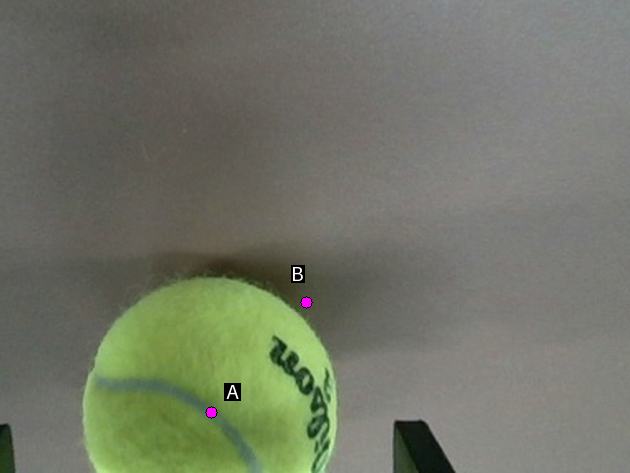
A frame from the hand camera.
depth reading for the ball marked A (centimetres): 15
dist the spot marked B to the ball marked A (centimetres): 6
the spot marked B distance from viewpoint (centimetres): 20
